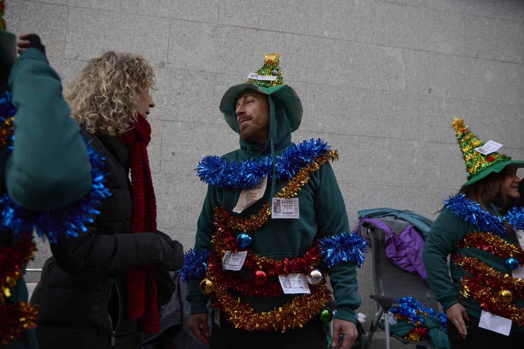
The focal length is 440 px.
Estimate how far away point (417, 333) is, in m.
3.283
